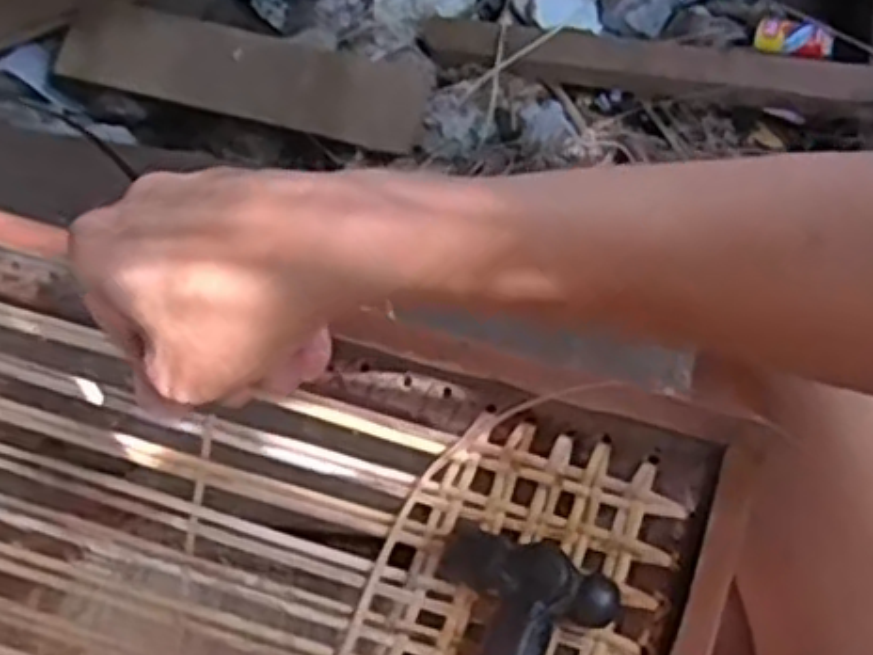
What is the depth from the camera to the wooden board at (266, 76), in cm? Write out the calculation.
Edge pixels: (69, 25), (426, 111)
True size across the line of sight ≈ 39.5 cm
Size in the image = √((426 - 69)² + (111 - 25)²) = 367 px
Focal length ≈ 1050 px
Depth = focal length · true size / size in the image = 1050 · 39.5 / 367 = 113.0 cm
